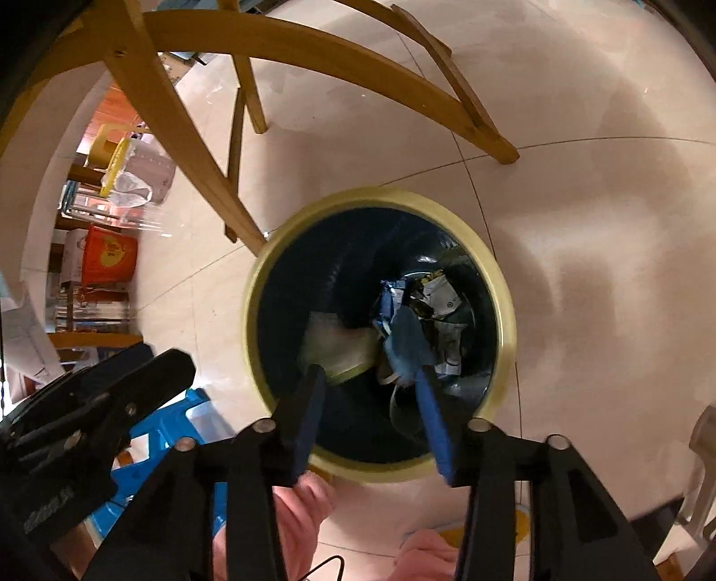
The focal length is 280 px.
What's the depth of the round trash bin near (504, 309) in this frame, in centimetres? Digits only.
16
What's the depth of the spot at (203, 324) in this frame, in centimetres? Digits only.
68
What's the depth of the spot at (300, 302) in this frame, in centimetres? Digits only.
31
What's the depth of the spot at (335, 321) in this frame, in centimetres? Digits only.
38
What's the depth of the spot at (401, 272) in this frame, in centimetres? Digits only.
42
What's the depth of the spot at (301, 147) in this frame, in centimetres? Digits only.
55
